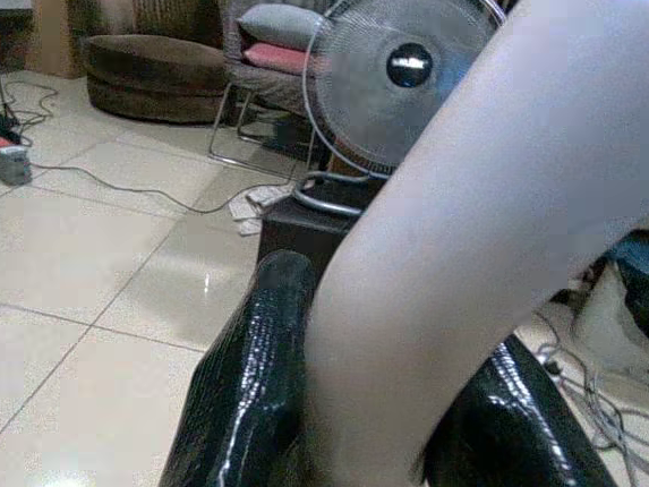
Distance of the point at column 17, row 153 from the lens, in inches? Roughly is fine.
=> About 52 inches.
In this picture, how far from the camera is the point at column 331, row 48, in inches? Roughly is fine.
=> Approximately 36 inches.
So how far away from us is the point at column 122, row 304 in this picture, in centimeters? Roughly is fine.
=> 101 centimeters, roughly.
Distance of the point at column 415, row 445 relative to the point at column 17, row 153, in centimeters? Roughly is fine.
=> 159 centimeters
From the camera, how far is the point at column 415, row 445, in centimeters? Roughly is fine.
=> Roughly 6 centimeters from the viewpoint.
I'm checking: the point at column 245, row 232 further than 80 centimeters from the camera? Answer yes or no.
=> yes
